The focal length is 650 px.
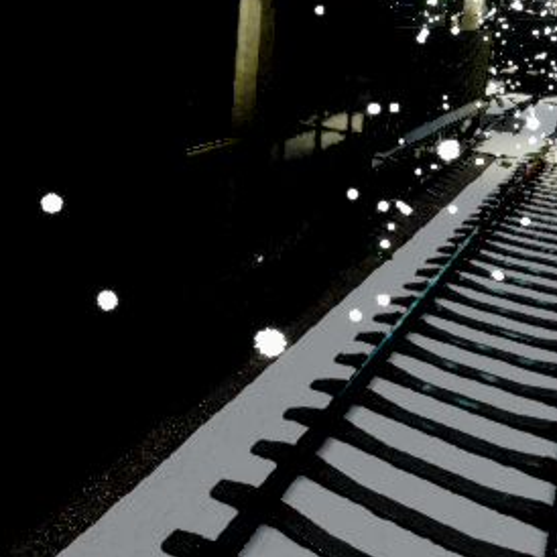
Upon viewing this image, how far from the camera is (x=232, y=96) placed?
43.4 ft

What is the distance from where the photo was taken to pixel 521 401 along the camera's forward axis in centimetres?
887

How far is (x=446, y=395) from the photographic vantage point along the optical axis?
8606mm

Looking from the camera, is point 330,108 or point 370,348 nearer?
point 370,348

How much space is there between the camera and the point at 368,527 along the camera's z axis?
6484 mm

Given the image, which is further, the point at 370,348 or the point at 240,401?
the point at 370,348

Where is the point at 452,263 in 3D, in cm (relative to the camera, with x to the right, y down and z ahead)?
(284, -40, 1222)

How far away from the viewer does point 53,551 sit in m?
5.64

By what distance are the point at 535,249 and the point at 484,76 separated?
12182mm

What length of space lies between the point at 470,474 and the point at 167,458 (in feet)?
9.65

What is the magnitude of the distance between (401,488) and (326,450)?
0.74m

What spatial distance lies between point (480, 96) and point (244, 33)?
14123 mm

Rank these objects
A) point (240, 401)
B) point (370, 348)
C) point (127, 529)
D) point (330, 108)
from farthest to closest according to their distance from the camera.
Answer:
point (330, 108) → point (370, 348) → point (240, 401) → point (127, 529)

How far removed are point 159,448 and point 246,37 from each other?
869 cm

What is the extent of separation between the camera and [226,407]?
792 centimetres

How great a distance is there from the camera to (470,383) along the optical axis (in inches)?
358

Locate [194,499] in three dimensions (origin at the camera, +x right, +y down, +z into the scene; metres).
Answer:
(-0.82, 1.91, 6.37)

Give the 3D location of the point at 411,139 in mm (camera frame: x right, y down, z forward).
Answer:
(3049, -3387, 16029)

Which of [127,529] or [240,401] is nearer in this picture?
[127,529]

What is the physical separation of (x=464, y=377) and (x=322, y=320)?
81.6 inches

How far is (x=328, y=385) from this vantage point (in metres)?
8.28

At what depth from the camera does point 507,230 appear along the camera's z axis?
15211 millimetres

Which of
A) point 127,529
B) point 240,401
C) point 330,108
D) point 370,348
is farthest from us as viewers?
point 330,108
